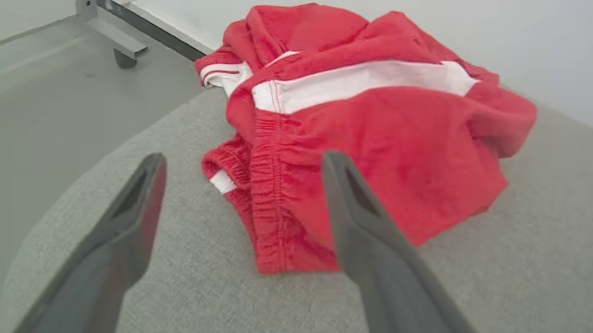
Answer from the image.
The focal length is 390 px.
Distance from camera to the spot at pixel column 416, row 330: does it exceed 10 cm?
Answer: No.
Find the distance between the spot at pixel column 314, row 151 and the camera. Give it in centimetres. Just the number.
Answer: 22.0
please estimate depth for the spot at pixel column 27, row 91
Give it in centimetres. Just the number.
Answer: 74.8
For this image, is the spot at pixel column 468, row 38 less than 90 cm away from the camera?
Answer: Yes.
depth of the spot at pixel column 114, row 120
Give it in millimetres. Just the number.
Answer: 747
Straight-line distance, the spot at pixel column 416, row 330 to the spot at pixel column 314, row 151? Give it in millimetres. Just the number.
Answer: 158
